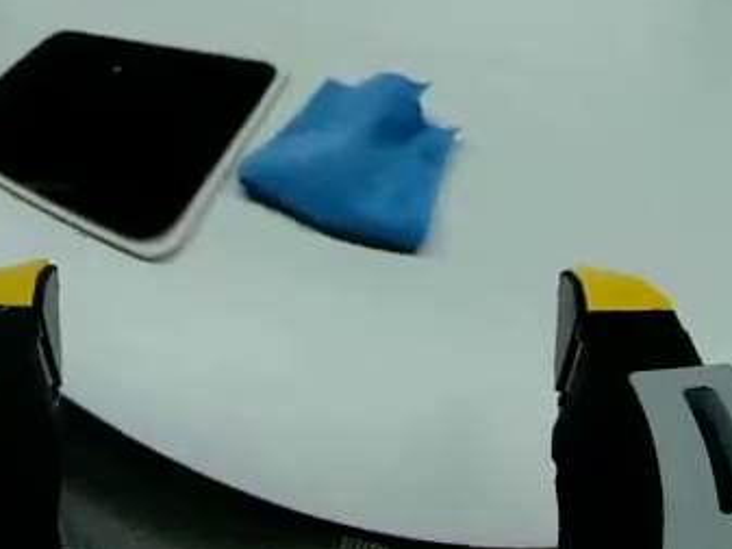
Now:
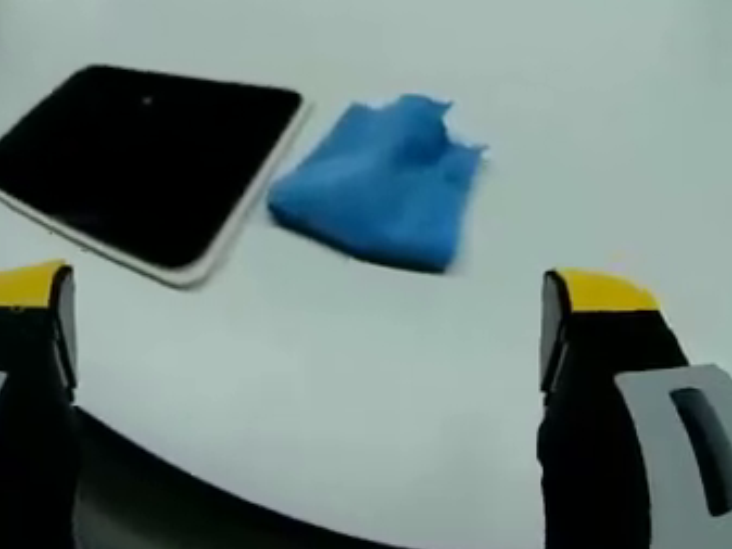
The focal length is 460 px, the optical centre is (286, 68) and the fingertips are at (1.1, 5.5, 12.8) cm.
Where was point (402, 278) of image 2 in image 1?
[376, 257]
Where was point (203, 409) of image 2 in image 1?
[177, 388]
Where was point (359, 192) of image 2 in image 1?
[332, 168]
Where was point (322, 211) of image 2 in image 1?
[294, 186]
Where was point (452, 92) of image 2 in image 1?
[430, 71]
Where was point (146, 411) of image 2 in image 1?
[123, 389]
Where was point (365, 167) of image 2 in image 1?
[339, 144]
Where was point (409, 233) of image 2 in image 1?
[382, 211]
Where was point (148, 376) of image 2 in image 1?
[121, 353]
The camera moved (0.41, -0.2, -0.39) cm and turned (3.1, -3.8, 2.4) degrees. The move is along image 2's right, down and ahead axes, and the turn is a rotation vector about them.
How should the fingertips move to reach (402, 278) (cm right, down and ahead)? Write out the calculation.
In image 1: (376, 257)
Lens distortion: too large to triangulate
Depth by eye ≈ 19.1 cm
Right of the camera ≈ 5.3 cm
Down from the camera ≈ 9.7 cm
From the fingertips = (right, down, depth) - fingertips = (5.3, 9.7, 19.1) - (1.1, 5.5, 12.8) = (4.2, 4.2, 6.3) cm
If I closed now, would that point be between the fingertips? no
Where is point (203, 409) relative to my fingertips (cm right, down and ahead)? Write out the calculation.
In image 1: (177, 388)
Lens distortion: too large to triangulate
Depth by eye ≈ 14.7 cm
Right of the camera ≈ -3.4 cm
Down from the camera ≈ 13.9 cm
From the fingertips = (right, down, depth) - fingertips = (-3.4, 13.9, 14.7) - (1.1, 5.5, 12.8) = (-4.5, 8.4, 1.9) cm
If I closed now, would that point be between the fingertips? no
